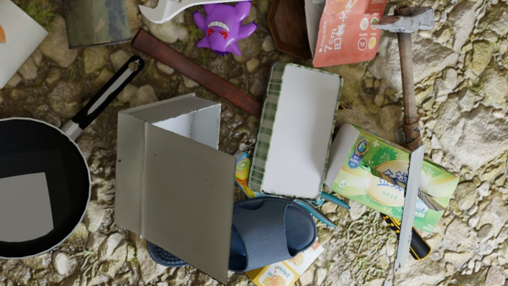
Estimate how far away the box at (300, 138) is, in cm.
101.8
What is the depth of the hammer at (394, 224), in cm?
110.7
